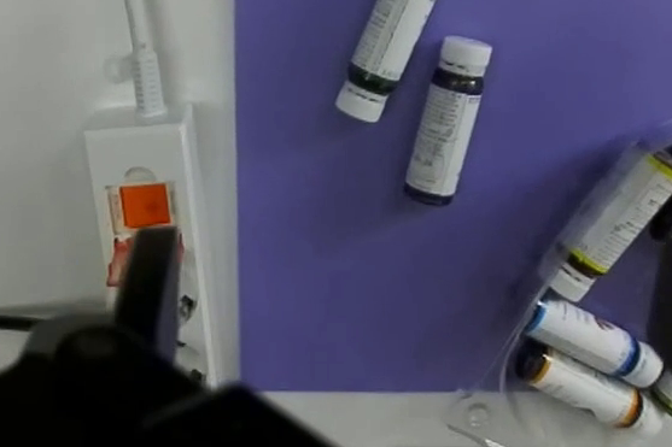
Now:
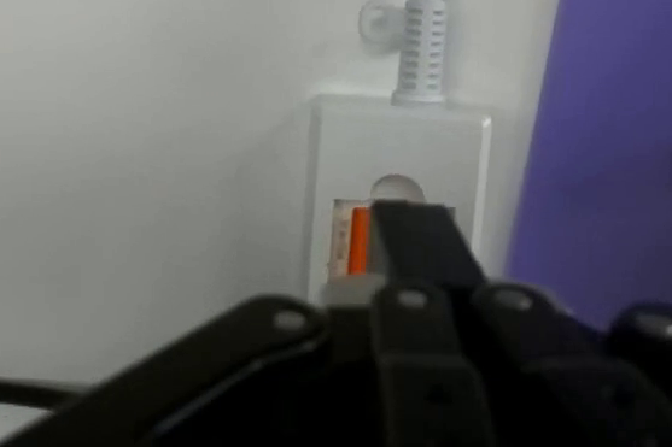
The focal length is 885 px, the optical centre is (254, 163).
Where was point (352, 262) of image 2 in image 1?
[126, 219]
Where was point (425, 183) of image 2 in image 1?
[154, 169]
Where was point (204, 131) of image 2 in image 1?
[31, 144]
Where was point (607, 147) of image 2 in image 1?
[281, 117]
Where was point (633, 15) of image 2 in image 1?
[280, 34]
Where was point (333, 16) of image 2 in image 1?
[95, 61]
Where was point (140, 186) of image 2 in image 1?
out of view
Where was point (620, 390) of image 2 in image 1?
on the gripper
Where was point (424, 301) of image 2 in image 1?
on the gripper
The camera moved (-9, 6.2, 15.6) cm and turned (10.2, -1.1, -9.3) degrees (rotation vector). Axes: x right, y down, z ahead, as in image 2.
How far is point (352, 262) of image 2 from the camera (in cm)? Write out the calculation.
In image 1: (126, 219)
Lens distortion: small
Corrected for the turn = (126, 219) rotated by (-10.2, 1.1, 9.3) degrees = (120, 359)
Parallax in x = 120 - 352 = -232 px
Pixels from centre = 120 - 254 = -134 px
Depth = (focal length * move right - pixels from centre * move ahead) / parallax = (885 * (-9) - (-134) * 15.6) / (-232) = (-7965 - (-2090.4)) / (-232) = -5874.6 / (-232) = 25.3 cm
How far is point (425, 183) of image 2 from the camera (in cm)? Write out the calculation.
In image 1: (154, 169)
Lens distortion: small
Corrected for the turn = (154, 169) rotated by (-10.2, 1.1, 9.3) degrees = (157, 312)
Parallax in x = 157 - 425 = -268 px
Pixels from centre = 157 - 254 = -97 px
Depth = (focal length * move right - pixels from centre * move ahead) / parallax = (885 * (-9) - (-97) * 15.6) / (-268) = (-7965 - (-1513.2)) / (-268) = -6451.8 / (-268) = 24.1 cm
